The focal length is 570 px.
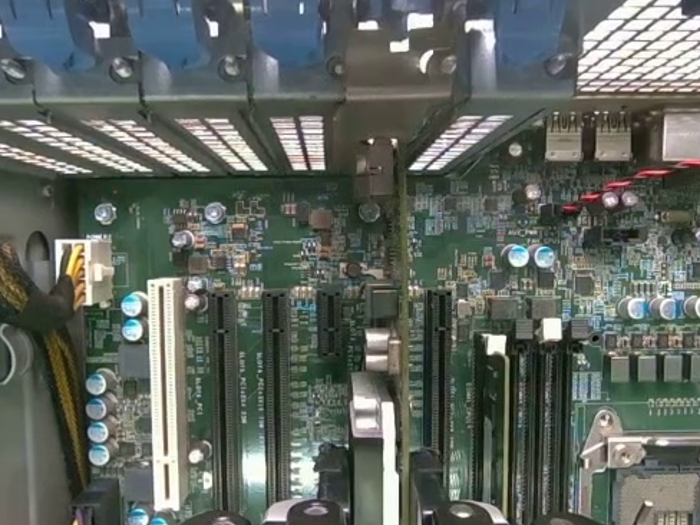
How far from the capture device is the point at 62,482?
20.9cm

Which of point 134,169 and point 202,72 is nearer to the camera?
point 202,72

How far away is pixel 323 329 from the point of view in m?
0.211

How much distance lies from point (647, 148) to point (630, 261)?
0.045 meters

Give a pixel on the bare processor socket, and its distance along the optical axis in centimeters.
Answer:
(672, 485), 22.1 centimeters

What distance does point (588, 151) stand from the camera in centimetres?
20.7

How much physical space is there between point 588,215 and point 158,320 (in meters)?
0.168

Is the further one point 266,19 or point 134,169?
point 134,169

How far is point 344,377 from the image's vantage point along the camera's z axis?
21.9 cm

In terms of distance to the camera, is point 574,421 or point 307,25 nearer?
point 307,25

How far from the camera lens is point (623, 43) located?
0.139m

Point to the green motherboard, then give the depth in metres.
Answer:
[286,264], 0.218 metres

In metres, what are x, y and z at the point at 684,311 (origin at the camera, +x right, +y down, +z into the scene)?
(0.131, 0.019, 0.221)

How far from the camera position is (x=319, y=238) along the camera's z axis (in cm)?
21.8

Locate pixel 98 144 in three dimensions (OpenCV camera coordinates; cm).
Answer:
(-6.6, -3.1, 14.8)

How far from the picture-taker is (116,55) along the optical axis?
4.13 inches

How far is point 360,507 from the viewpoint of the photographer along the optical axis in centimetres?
14.3

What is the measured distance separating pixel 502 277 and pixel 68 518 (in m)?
0.192

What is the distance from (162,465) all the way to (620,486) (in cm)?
17.7
